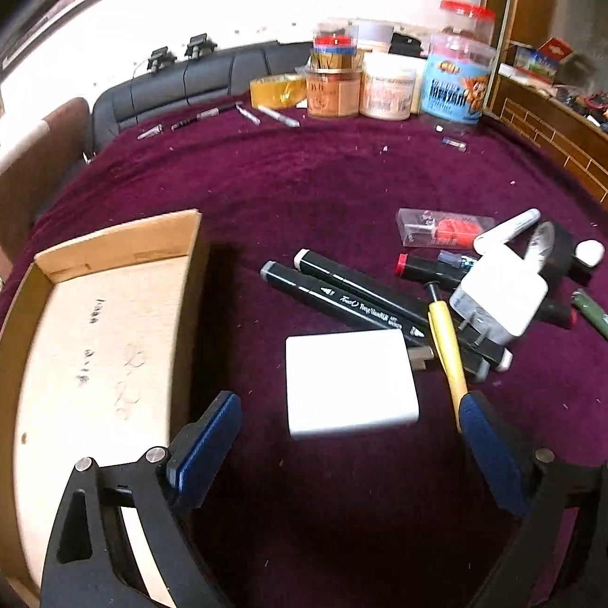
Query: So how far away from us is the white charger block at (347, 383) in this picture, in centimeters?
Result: around 12 cm
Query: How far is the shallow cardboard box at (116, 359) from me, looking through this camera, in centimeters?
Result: around 14 cm
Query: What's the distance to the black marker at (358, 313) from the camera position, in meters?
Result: around 0.15 m
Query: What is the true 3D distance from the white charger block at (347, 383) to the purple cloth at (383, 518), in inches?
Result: around 3 in
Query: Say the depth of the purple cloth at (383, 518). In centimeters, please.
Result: around 11 cm
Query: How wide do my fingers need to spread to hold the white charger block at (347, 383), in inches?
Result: around 2 in
